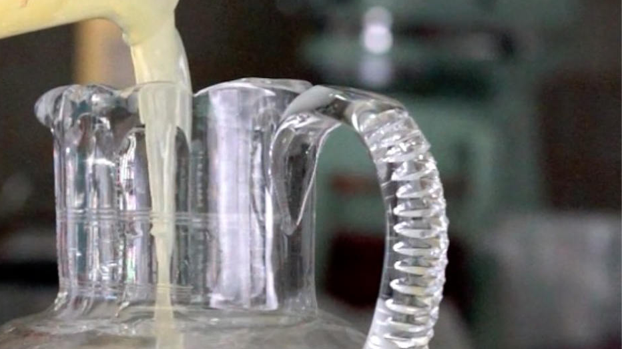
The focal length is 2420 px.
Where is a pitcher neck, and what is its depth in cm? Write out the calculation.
Position in the image: (193, 210)
Opposite edges: (56, 161), (312, 250)
Size in pixels = sqrt((312 - 56)^2 + (250 - 161)^2) = 271 px
Real size: about 10.8 cm
Distance from the camera = focal length * real size / size in pixels = 2420 * 10.8 / 271 = 96.4 cm
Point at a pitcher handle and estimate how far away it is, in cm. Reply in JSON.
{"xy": [402, 291], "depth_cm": 91.3}
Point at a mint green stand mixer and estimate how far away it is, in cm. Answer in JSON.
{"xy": [440, 70], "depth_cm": 158.8}
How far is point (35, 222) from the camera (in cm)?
159.3
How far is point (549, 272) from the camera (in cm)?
162.9
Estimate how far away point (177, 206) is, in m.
0.95
